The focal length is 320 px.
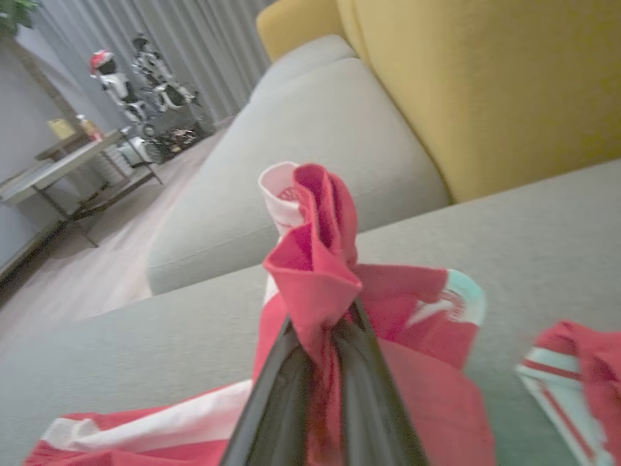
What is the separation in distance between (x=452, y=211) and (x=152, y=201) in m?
2.26

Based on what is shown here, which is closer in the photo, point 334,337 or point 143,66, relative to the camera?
point 334,337

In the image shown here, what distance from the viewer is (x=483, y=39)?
0.33m

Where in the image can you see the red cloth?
[316, 272]

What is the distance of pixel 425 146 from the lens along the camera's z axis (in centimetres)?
57.0

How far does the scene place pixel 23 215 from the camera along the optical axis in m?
2.16

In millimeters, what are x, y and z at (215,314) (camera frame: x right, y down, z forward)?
(-95, 82, 319)

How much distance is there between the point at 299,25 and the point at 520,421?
109.46 inches

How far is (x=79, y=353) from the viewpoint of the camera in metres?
0.37

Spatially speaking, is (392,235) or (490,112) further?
(490,112)

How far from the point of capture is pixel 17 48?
2.71 meters

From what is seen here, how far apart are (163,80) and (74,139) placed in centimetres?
93.7

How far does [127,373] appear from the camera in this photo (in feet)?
0.97

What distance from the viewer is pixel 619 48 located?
30.5cm

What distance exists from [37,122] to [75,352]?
10.980ft

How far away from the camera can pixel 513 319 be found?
0.18 m

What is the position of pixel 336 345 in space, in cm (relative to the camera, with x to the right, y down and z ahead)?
(0.6, 2.7, 7.5)

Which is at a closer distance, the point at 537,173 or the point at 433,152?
the point at 537,173
